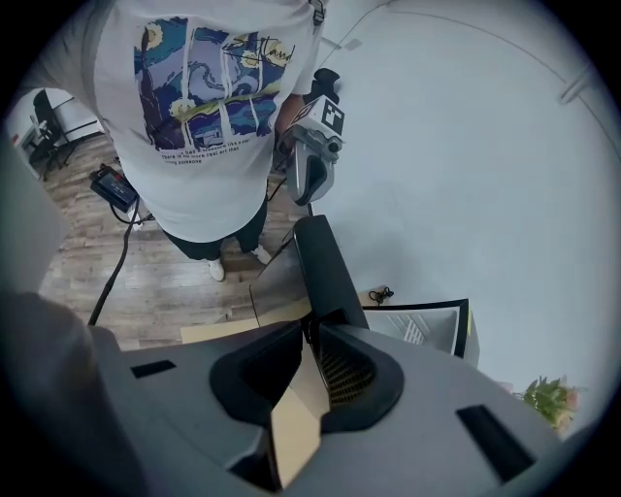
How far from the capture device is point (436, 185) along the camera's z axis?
0.553 m

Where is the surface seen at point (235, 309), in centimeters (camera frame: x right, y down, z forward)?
(-61.1, 48.7, 105.8)

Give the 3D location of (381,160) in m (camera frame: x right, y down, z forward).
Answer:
(0.448, -0.559, 0.796)

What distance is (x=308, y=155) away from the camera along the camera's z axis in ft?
0.704

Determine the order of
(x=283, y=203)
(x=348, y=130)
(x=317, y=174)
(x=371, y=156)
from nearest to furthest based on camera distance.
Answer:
1. (x=317, y=174)
2. (x=371, y=156)
3. (x=348, y=130)
4. (x=283, y=203)

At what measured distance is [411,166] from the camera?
2.109 ft

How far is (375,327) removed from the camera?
0.589 metres

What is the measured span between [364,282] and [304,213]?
1.009 m

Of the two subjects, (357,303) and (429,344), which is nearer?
(357,303)

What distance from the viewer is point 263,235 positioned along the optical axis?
4.475ft

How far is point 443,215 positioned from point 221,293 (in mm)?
1528

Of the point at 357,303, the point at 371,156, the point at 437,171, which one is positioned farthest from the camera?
the point at 371,156

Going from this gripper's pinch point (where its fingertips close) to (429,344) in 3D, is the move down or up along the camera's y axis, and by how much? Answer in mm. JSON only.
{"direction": "down", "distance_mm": 294}

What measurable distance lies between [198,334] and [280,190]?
154.6cm

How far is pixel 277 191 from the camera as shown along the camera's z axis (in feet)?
5.155

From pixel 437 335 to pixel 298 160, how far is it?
626mm

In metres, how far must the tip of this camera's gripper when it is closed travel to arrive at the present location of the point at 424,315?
0.460

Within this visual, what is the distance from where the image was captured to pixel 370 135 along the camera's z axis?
2.740ft

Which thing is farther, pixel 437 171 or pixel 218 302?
pixel 218 302

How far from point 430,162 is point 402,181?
18.3 cm

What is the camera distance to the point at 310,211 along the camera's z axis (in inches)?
63.70

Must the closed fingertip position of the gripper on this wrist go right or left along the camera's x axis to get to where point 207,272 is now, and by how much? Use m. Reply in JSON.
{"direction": "left", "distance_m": 0.848}

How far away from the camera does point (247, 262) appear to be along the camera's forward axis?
3.981 feet

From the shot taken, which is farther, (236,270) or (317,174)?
(236,270)

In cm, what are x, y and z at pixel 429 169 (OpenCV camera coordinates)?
(59.4, -39.9, 56.6)

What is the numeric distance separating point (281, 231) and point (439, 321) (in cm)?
136.6

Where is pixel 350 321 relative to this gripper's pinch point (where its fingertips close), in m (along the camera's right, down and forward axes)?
(0.038, 0.003, -0.002)
